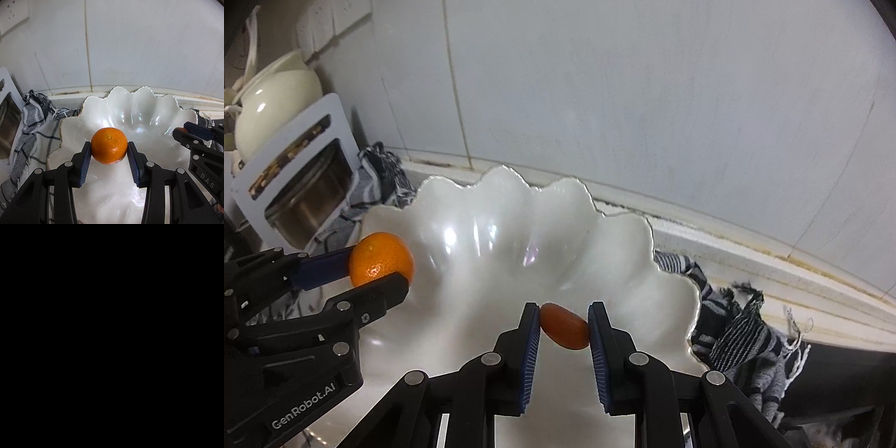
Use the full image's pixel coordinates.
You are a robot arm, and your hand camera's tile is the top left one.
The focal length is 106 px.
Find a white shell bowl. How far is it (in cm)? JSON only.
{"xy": [144, 110], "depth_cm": 22.2}
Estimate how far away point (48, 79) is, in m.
0.202
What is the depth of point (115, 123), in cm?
21.0
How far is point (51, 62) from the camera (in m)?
0.171
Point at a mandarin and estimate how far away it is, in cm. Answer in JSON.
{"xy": [109, 145], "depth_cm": 10.1}
